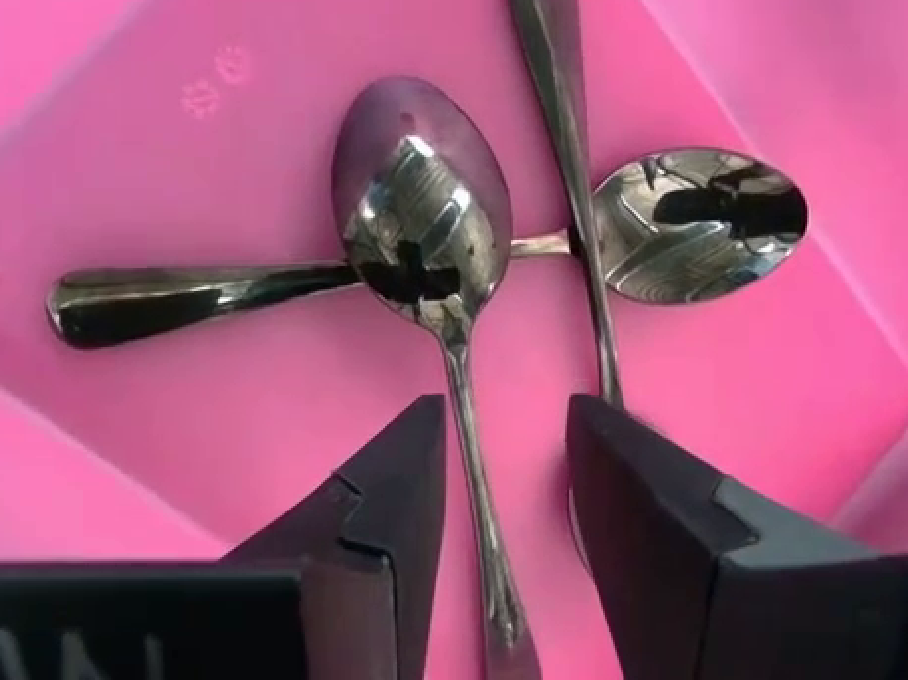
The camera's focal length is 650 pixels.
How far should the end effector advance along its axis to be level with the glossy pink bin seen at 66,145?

Around 1.6 inches

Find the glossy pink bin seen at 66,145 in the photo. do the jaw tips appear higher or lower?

Lower

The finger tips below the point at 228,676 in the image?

No

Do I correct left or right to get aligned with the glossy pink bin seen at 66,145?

Left

